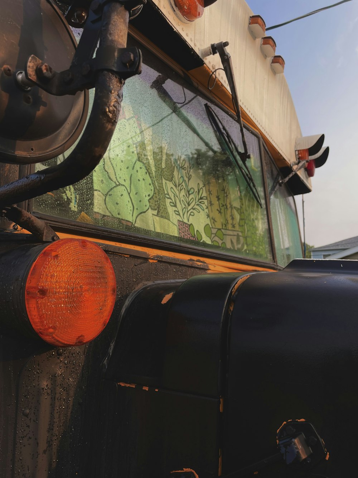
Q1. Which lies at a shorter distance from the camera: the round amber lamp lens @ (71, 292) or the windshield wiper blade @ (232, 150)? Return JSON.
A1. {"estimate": "round amber lamp lens"}

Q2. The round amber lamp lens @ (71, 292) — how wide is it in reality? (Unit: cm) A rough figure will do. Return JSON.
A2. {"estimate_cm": 19}

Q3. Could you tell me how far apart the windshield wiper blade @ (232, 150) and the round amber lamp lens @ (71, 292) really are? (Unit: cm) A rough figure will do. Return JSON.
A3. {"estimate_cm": 99}

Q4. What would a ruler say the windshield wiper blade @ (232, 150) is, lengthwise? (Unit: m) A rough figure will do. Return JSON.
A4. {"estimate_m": 0.36}

